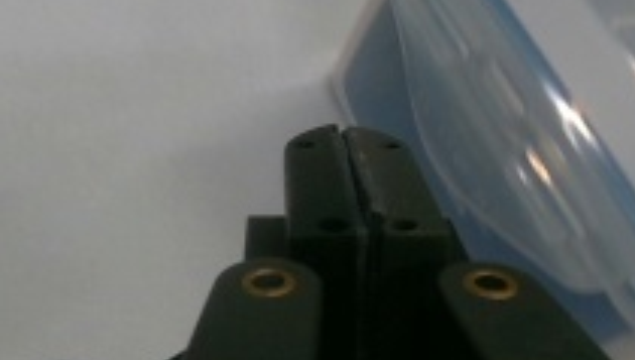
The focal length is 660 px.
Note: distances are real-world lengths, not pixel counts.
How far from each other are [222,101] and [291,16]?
0.045m

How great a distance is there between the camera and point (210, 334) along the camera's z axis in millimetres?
69

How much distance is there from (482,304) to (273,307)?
0.024m

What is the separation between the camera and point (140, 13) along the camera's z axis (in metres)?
0.201

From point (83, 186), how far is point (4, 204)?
0.019m

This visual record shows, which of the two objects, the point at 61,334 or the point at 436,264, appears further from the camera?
the point at 61,334

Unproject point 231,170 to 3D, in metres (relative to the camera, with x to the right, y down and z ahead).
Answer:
(-0.024, -0.002, 0.184)

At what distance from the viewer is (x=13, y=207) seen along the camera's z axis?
15.5 centimetres

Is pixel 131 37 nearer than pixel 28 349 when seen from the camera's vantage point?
No

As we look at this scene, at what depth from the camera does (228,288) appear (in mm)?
77

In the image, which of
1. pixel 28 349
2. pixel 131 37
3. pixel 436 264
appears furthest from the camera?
pixel 131 37

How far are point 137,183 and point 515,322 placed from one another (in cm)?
12.3

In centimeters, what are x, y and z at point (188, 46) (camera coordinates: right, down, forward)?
(-4.0, -4.1, 20.1)

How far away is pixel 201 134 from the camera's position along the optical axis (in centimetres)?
18.7

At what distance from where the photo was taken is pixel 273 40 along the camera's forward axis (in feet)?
0.700

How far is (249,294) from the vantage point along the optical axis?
76 millimetres

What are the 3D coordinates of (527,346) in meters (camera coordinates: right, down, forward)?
(0.022, 0.017, 0.068)

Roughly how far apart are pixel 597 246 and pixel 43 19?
0.518 feet

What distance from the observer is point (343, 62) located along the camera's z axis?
0.207 m

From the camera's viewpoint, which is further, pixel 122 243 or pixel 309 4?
pixel 309 4

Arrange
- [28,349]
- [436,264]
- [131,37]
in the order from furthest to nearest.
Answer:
[131,37] → [28,349] → [436,264]

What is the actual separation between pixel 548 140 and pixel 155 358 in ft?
0.332

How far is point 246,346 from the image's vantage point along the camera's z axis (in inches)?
2.66
